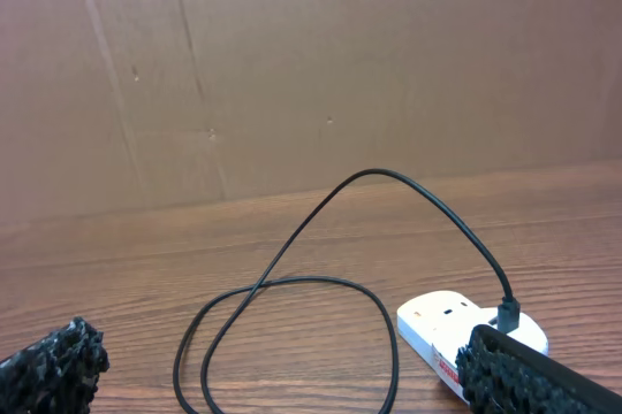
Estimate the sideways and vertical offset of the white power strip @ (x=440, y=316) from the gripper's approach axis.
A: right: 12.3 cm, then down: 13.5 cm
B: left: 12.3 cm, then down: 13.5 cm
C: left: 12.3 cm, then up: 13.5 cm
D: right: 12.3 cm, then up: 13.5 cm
A
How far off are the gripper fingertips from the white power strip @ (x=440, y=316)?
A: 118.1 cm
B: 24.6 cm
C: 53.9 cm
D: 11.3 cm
B
